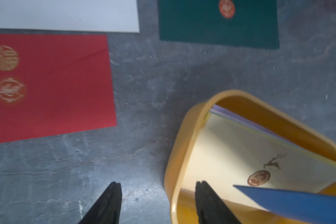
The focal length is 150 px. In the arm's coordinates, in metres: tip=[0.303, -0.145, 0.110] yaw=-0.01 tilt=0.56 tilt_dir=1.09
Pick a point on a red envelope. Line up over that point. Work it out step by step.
Red envelope: at (51, 90)
Where the gripper would land: (136, 146)
Offset right in the image ≈ -0.099 m
Offset up in the image ≈ 0.067 m
Image right, in the arm's axes = (cos(yaw), sin(yaw)) = (cos(-0.01), sin(-0.01)) = (1.000, -0.010)
Image up, in the arm's axes = (-sin(yaw), cos(yaw)) = (0.010, 1.000)
Move = offset right × image right + offset up × image up = -0.099 × (1.000, -0.010) + 0.067 × (0.010, 1.000) = (-0.098, 0.068) m
Goal = tip + move = (0.303, -0.145) + (-0.098, 0.068) = (0.205, -0.077) m
Length of the move = √((-0.098)² + 0.068²) = 0.119 m
Lined up already (within 0.02 m)? 0.119 ≥ 0.02, so no
